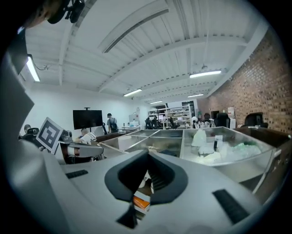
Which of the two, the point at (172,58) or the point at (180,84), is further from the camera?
the point at (180,84)
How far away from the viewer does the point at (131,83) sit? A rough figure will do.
3.0 m
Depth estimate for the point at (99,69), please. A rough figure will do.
1.7 m
